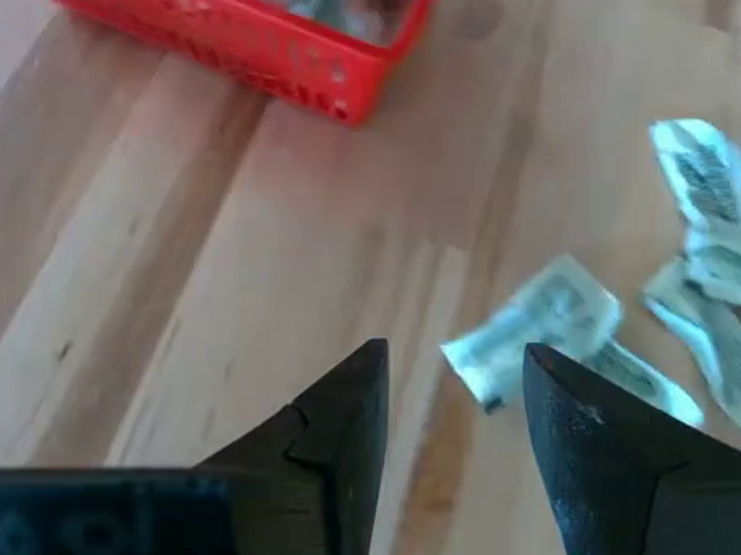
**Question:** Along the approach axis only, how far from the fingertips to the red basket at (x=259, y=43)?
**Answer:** 2.8 inches

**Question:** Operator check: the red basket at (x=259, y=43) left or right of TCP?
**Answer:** left

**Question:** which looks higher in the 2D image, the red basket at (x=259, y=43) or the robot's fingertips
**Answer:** the red basket at (x=259, y=43)

